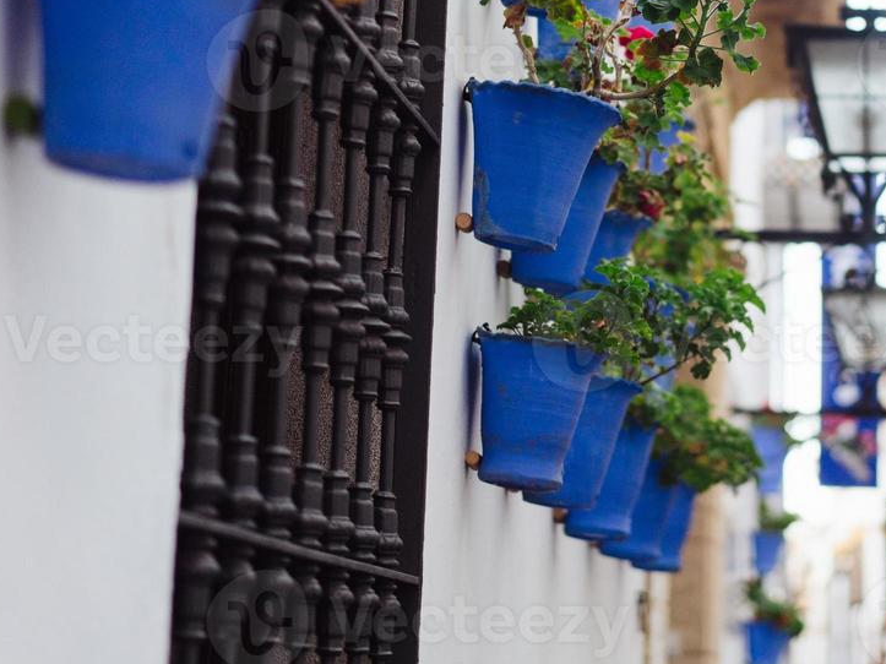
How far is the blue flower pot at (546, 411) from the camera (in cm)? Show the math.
Edge pixels: (538, 338), (538, 491)
Real size ≈ 31.0 cm
Size in the image = 491 − 338 = 153 px
Focal length ≈ 2230 px
Distance from the camera = focal length × real size / size in the image = 2230 × 31.0 / 153 = 451.8 cm
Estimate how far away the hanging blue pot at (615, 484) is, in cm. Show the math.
Edge pixels: (630, 423), (592, 542)
Real size ≈ 33.0 cm
Size in the image = √((630 − 592)² + (542 − 423)²) = 125 px
Distance from the camera = focal length × real size / size in the image = 2230 × 33.0 / 125 = 588.7 cm
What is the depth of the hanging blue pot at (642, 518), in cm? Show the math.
Edge pixels: (659, 462), (604, 554)
Real size ≈ 33.5 cm
Size in the image = √((659 − 604)² + (554 − 462)²) = 107 px
Distance from the camera = focal length × real size / size in the image = 2230 × 33.5 / 107 = 698.2 cm
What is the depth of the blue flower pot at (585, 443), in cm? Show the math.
Edge pixels: (628, 380), (553, 508)
Real size ≈ 33.5 cm
Size in the image = √((628 − 553)² + (508 − 380)²) = 148 px
Distance from the camera = focal length × real size / size in the image = 2230 × 33.5 / 148 = 504.8 cm
